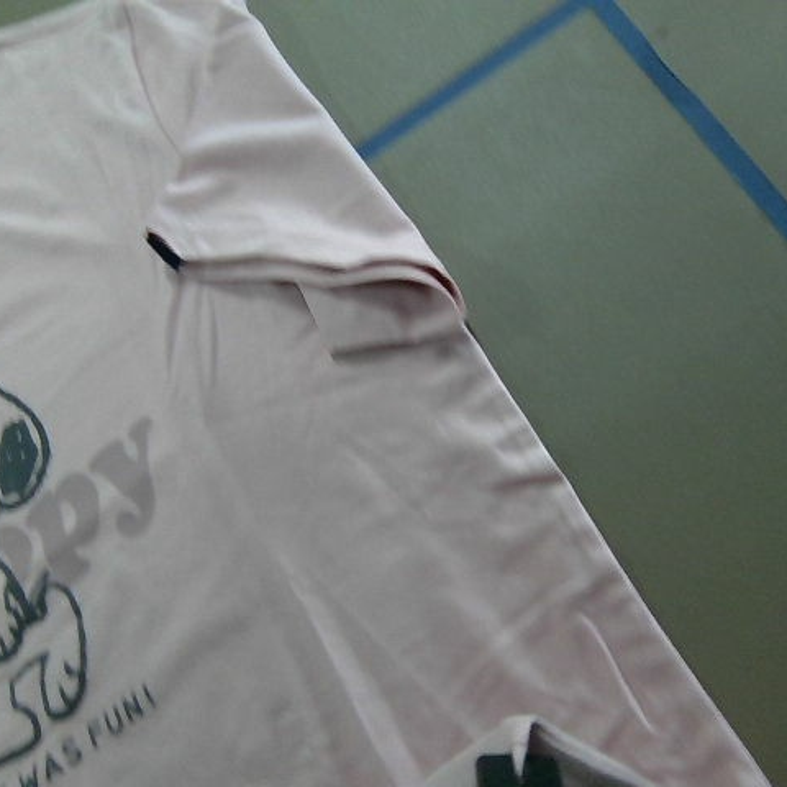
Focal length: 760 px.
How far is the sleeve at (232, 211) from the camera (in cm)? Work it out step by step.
Physical size ≈ 10.1 cm
Edge pixels: (167, 262), (338, 131)
Apparent size = √((338 − 167)² + (262 − 131)²) = 215 px
Depth = focal length × physical size / apparent size = 760 × 10.1 / 215 = 35.7 cm
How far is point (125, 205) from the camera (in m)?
0.38
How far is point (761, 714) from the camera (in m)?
0.26
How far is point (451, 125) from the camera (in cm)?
34.7
